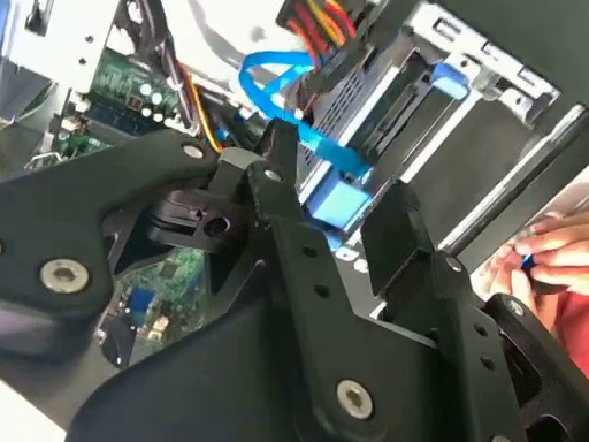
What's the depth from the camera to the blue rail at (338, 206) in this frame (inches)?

The camera is 9.4 inches from the blue rail at (338, 206).

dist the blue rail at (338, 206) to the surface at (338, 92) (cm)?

Looks like 6.8 centimetres.

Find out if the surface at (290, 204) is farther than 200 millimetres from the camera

no

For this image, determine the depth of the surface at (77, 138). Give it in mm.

Its depth is about 353 millimetres.

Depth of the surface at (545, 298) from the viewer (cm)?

About 47.4 centimetres.

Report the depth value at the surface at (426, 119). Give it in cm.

It's 22.0 centimetres away.

